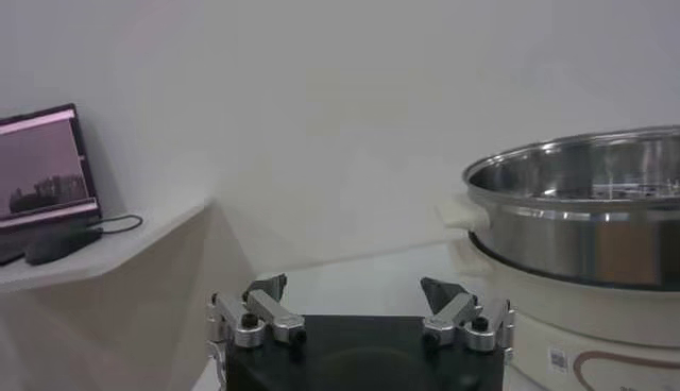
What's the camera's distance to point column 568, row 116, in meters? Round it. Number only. 0.68
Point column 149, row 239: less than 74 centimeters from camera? yes
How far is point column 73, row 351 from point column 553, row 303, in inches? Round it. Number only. 44
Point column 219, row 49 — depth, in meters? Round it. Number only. 0.71
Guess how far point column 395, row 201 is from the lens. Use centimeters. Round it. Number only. 75
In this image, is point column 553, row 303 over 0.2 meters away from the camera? yes
